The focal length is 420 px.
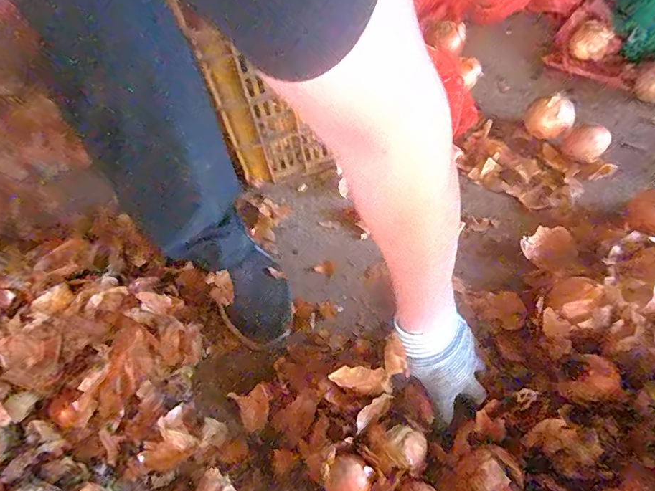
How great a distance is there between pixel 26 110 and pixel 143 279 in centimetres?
66.0

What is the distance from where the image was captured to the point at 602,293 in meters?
0.496

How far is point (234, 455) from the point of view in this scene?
0.515 metres

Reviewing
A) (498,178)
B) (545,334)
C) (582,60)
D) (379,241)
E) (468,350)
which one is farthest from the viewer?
(582,60)

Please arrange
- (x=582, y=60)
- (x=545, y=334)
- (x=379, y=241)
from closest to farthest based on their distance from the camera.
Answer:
(x=379, y=241)
(x=545, y=334)
(x=582, y=60)

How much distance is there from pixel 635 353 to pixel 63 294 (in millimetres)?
761

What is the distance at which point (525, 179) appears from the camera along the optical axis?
0.718 metres

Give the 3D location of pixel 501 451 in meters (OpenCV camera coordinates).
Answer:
(0.196, 0.232, 0.435)

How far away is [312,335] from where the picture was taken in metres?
0.599

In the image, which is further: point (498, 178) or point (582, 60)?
point (582, 60)

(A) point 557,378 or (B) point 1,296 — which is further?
(B) point 1,296

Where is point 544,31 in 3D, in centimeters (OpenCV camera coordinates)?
(51.3, -50.2, 98.2)

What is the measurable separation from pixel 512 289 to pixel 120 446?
56.5cm

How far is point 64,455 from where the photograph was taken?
20.72 inches

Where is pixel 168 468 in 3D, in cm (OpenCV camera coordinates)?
(-19.3, 27.5, 50.6)

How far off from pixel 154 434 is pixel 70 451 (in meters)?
0.103

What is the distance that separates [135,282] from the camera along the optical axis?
641 millimetres

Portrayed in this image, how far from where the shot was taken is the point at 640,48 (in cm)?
87.6

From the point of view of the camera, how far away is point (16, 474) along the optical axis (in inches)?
20.11

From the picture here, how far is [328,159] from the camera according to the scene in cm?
80.8

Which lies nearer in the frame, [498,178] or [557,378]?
[557,378]

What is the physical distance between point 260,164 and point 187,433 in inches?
17.77

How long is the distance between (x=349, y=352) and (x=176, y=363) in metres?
0.244
